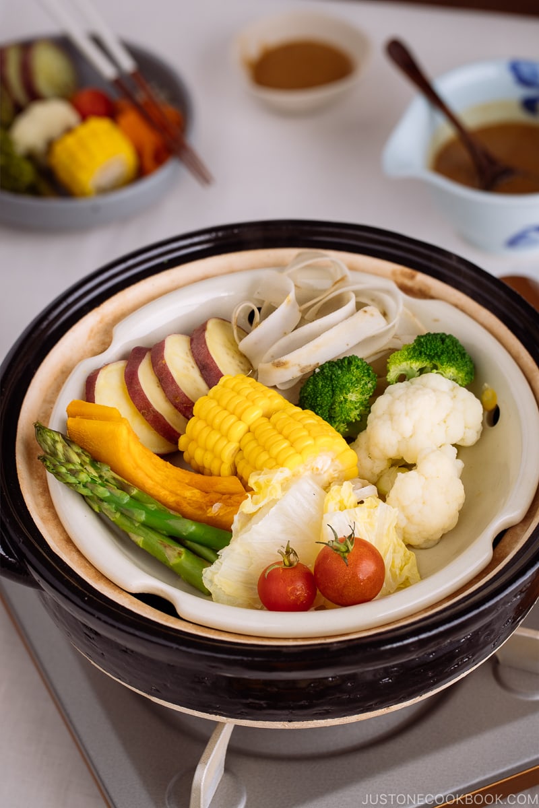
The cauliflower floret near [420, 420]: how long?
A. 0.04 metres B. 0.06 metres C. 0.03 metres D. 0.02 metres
B
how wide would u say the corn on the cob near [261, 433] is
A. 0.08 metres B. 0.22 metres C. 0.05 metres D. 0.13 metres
C
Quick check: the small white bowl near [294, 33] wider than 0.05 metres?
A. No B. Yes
B
